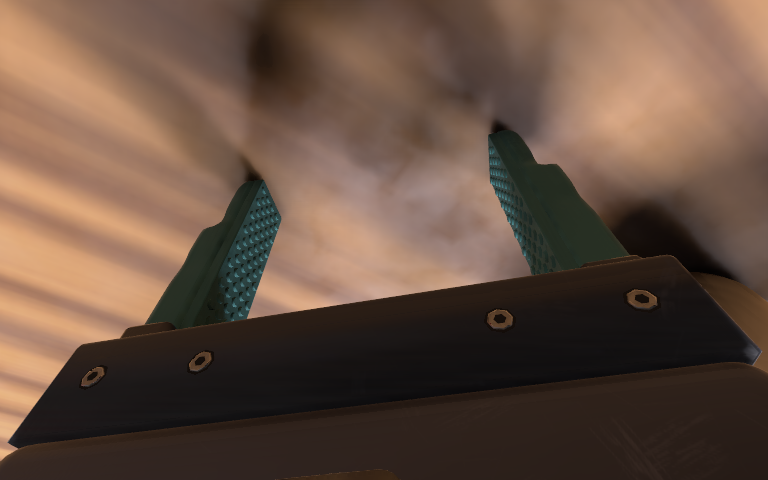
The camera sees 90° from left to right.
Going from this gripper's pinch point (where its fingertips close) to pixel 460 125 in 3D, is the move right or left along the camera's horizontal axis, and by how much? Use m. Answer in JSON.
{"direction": "right", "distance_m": 0.030}

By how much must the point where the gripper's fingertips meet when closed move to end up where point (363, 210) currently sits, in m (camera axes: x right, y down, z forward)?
(-0.006, 0.012, 0.010)

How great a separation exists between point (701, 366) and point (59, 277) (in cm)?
23.7

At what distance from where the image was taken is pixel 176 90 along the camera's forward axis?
0.426 ft

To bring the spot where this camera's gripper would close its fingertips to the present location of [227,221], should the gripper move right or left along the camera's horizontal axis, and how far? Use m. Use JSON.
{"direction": "left", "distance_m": 0.049}

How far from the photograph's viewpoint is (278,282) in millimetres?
186

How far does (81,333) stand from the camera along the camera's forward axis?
209 millimetres

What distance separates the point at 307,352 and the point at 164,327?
0.05 metres

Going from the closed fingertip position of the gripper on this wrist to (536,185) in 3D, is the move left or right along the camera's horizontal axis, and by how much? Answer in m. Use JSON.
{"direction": "right", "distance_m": 0.045}

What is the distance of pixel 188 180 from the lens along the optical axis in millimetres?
151

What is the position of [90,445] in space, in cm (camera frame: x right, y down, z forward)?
(-4.4, 3.1, 5.7)

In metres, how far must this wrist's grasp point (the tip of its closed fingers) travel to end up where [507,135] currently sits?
0.05

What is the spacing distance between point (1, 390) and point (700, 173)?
0.40 metres

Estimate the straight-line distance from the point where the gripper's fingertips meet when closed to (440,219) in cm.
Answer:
3.3

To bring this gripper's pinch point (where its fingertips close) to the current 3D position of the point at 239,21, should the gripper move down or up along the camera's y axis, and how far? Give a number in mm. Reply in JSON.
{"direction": "up", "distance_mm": 43}

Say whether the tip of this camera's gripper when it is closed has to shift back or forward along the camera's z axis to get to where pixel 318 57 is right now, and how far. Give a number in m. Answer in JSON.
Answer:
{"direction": "back", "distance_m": 0.027}

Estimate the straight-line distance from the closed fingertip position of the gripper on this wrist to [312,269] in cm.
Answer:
5.8

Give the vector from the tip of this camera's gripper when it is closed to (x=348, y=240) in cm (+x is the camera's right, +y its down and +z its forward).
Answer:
(-1.3, 2.4, 2.0)

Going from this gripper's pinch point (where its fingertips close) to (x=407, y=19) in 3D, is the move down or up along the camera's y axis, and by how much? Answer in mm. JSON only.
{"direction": "up", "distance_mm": 44}

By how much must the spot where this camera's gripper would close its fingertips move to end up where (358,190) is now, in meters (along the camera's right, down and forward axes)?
(-0.008, 0.004, 0.004)
